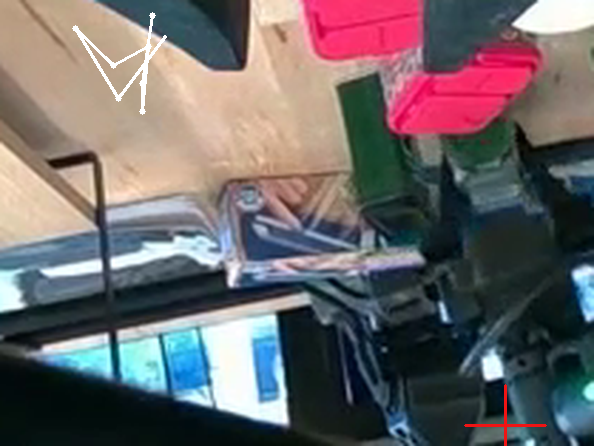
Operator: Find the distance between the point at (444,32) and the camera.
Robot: Approximately 4 in
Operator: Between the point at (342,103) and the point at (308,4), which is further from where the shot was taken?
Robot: The point at (342,103)
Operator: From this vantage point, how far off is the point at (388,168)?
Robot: Approximately 19 in
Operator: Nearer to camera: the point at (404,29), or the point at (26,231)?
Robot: The point at (404,29)
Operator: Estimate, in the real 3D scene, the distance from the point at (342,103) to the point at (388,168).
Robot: Approximately 2 in
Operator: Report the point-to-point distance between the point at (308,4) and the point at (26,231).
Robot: Approximately 12 in
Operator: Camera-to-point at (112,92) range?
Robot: Approximately 19 in
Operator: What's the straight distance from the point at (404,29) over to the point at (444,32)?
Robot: Approximately 9 in
